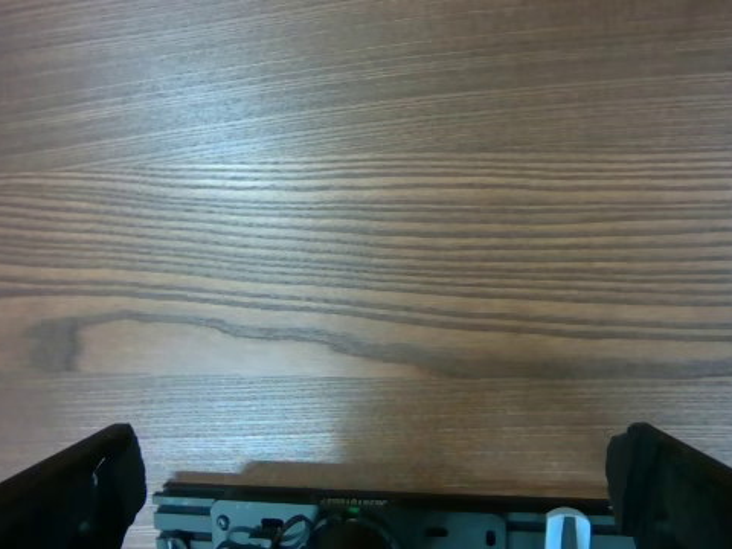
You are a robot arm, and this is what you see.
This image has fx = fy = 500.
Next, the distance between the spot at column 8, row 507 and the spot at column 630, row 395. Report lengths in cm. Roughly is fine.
Somewhere around 33 centimetres.
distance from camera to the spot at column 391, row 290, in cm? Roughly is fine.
Somewhere near 33 centimetres.
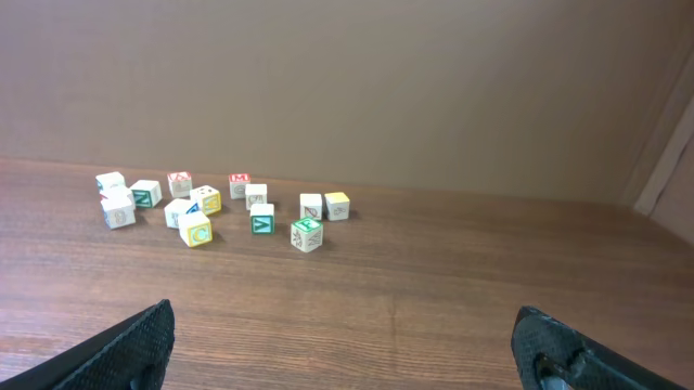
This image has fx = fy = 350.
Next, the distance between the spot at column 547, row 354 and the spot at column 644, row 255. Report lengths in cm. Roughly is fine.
Somewhere around 57 centimetres.
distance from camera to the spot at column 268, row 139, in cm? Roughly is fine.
Somewhere near 61 centimetres.
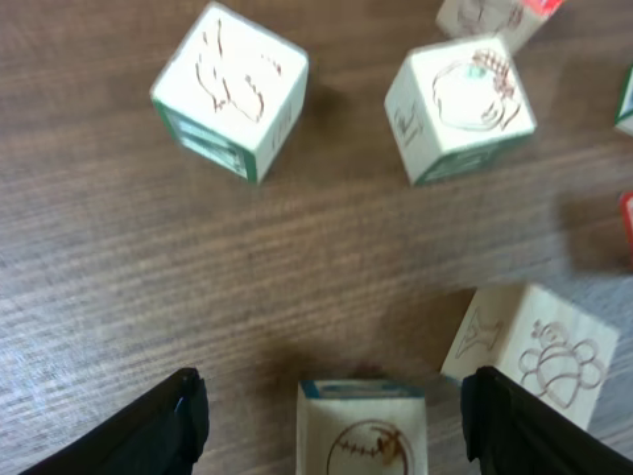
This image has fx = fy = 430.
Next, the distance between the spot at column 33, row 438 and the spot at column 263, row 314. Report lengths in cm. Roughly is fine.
Somewhere around 7 centimetres.
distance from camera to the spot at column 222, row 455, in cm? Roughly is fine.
Somewhere near 12 centimetres.
